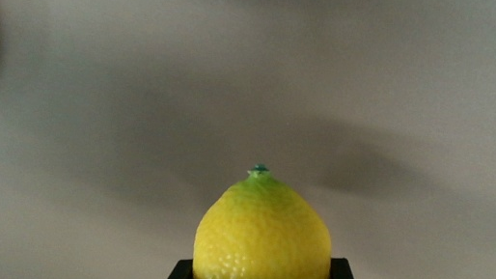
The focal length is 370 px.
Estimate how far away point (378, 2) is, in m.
0.160
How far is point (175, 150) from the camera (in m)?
0.229
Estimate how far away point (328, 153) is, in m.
0.202
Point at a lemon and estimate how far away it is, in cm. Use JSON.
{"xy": [262, 241], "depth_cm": 12.9}
